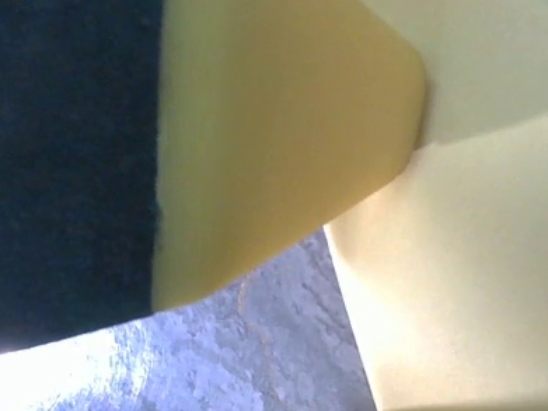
The surface at [63, 320] is at a depth of 4.9 centimeters.
In terms of distance to the camera, between the surface at [393, 63] and the surface at [38, 394] the larger belongs to the surface at [38, 394].
Of the two, the surface at [429, 218] and the surface at [80, 66], the farther is the surface at [429, 218].
The surface at [328, 275] lies at roughly 8.8 centimeters from the camera.
The range from the camera to the surface at [372, 372] is 8.6 centimeters.
